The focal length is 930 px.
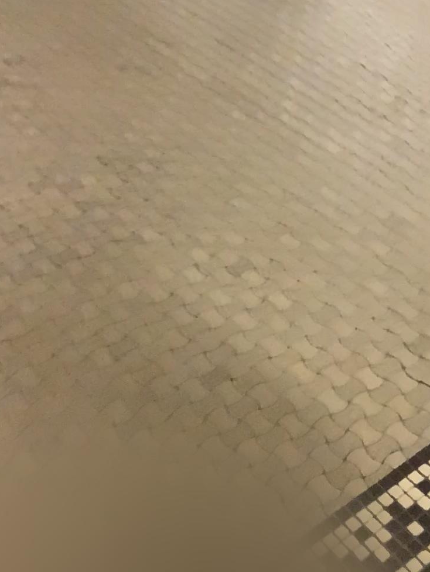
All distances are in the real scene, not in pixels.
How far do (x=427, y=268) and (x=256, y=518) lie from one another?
62 centimetres

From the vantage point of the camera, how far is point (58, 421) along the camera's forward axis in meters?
1.49

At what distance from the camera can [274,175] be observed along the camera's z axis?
1964 mm

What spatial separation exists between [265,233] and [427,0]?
1.16 meters

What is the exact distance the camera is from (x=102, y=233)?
6.04ft

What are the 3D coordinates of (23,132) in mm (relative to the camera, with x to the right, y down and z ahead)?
(-431, -349, 2140)

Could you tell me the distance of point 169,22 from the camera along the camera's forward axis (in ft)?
8.37

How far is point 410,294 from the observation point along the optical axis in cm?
166

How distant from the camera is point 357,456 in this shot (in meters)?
1.40

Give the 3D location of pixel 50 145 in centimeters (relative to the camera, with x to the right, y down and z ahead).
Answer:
(-36, -31, 209)

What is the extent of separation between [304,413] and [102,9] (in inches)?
62.1

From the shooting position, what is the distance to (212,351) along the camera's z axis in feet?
5.19

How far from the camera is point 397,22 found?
2493 millimetres

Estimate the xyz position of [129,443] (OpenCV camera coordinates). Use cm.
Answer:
(-13, 24, 145)

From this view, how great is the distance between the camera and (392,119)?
212 centimetres
